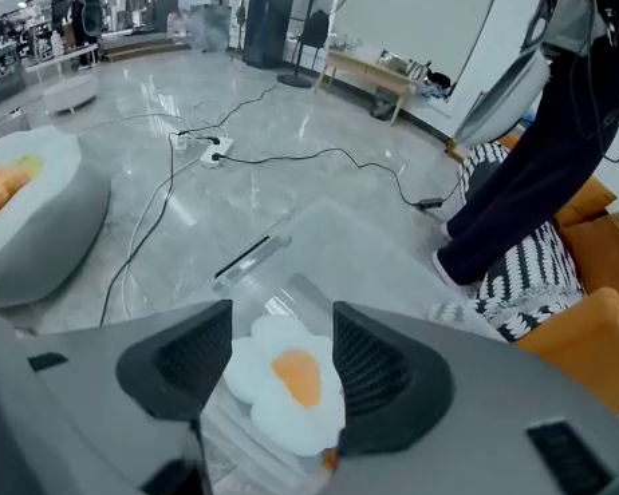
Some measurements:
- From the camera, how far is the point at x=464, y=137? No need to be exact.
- approx. 1.57 m
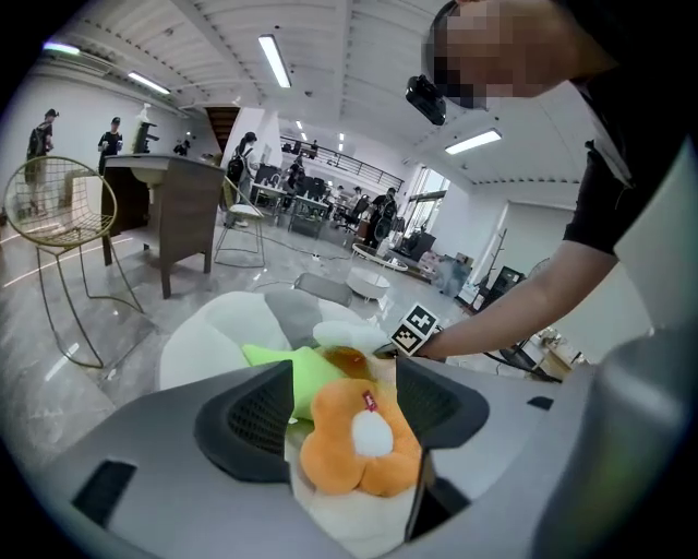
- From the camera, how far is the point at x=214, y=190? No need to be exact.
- approx. 0.79 m
